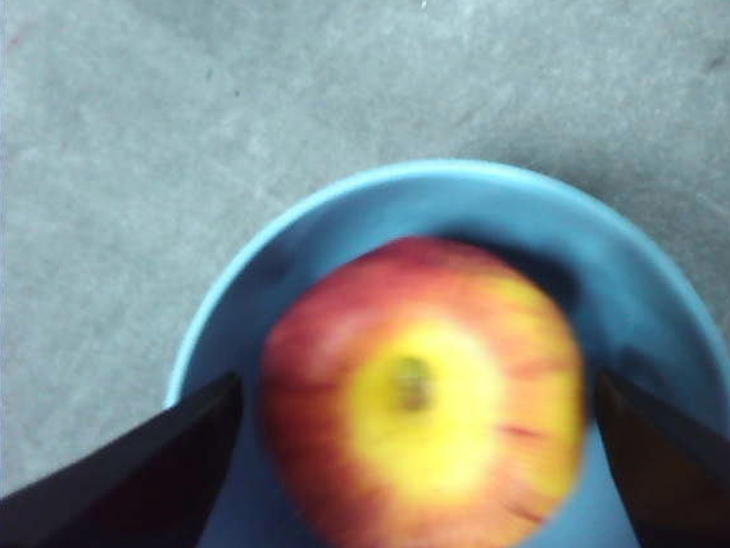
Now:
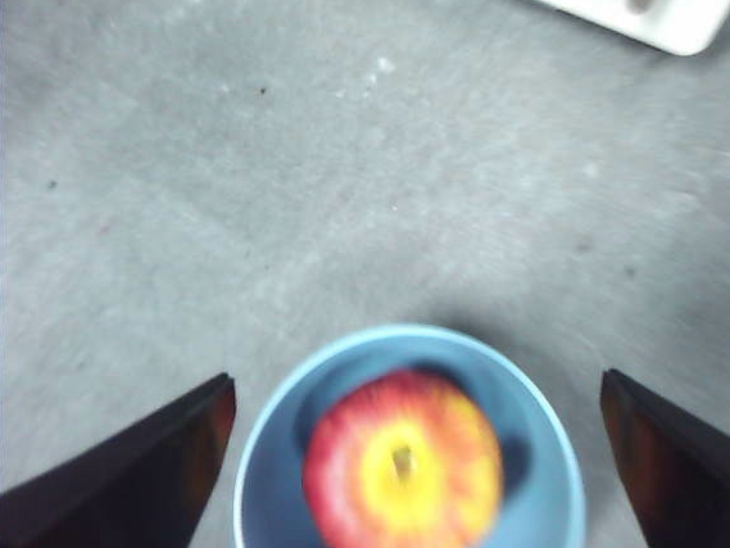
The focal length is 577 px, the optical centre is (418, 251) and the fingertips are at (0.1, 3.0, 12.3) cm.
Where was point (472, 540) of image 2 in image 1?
[542, 511]
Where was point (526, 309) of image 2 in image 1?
[623, 157]
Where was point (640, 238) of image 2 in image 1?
out of view
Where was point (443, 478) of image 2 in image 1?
[483, 413]
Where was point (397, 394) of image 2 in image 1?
[409, 273]
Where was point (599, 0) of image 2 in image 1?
out of view
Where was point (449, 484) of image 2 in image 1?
[494, 423]
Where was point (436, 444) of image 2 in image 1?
[472, 358]
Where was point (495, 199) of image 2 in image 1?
out of view
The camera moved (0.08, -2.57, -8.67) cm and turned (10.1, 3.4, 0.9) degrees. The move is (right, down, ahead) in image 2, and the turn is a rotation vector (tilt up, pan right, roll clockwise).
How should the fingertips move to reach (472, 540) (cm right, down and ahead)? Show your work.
Match in image 1: (542, 511)
Lens distortion: small
With the camera's turn undone = (542, 511) rotated by (-10.1, -3.4, -0.9) degrees = (523, 639)
Shift in y = 639 - 540 = 99 px
Pixels from centre = 639 - 251 = 388 px
Depth = (focal length · move down - pixels from centre · move ahead) / shift = (577 · (-2.57) - 388 · (-8.67)) / 99 = (-1482.89 - (-3363.96)) / 99 = 1881.07 / 99 = 19.0 cm
Right of the camera = (x - centre x) · depth / focal length = (472 - 418) · 19.0 / 577 = 1.8 cm
Down from the camera = (y - centre y) · depth / focal length = (540 - 251) · 19.0 / 577 = 9.5 cm
From the fingertips = (right, down, depth) - fingertips = (1.8, 9.5, 19.0) - (0.1, 3.0, 12.3) = (1.7, 6.5, 6.7) cm
If I closed now, would that point be between the fingertips? no
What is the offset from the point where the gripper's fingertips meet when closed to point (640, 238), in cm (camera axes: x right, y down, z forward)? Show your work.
Match in image 1: out of view, so can't triangulate
Depth ≈ 27.9 cm
Right of the camera = (x - centre x) · depth / focal length = (640 - 418) · 27.9 / 577 = 10.7 cm
Down from the camera = (y - centre y) · depth / focal length = (238 - 251) · 27.9 / 577 = -0.6 cm
From the fingertips = (right, down, depth) - fingertips = (10.7, -0.6, 27.9) - (0.1, 3.0, 12.3) = (10.6, -3.6, 15.6) cm
If I closed now, would that point be between the fingertips? no
